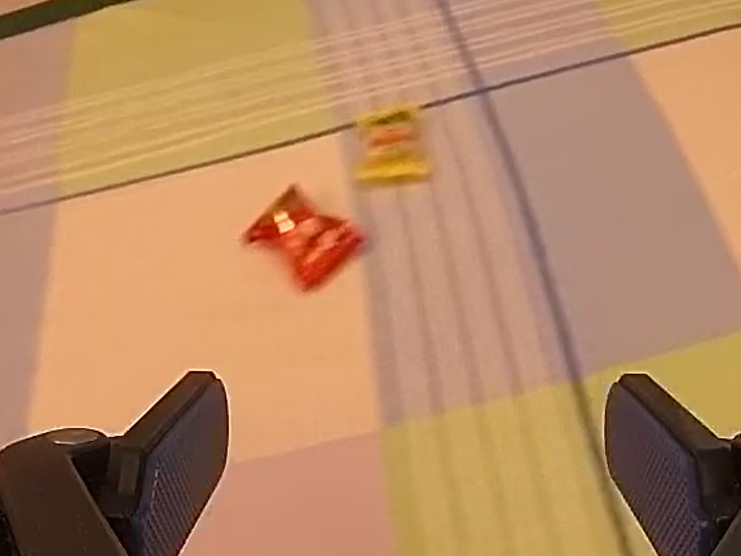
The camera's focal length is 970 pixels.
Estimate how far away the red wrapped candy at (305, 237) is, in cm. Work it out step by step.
Actual size ~ 4.3 cm
Endpoints: (268, 205), (342, 269)
Apparent size = sqrt((342 - 268)**2 + (269 - 205)**2) = 98 px
Distance = focal length * actual size / apparent size = 970 * 4.3 / 98 = 42.6 cm
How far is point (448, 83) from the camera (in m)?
0.486
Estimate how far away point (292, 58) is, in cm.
52.3
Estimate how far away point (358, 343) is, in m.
0.375
